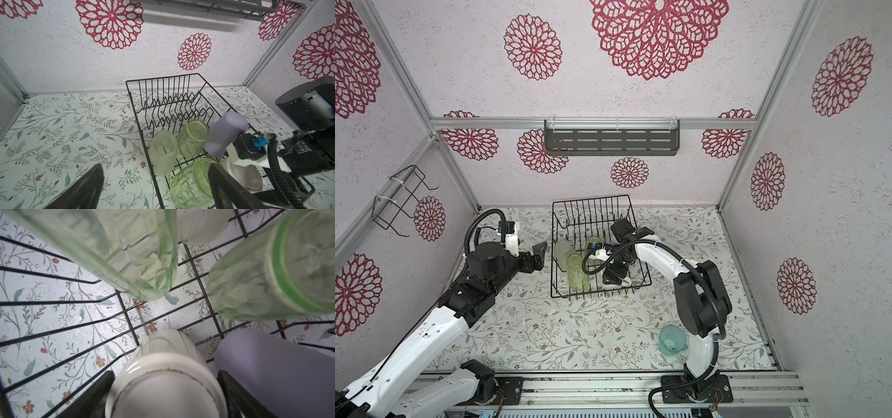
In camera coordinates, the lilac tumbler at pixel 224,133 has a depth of 31.6 centimetres.
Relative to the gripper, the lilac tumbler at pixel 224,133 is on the right.
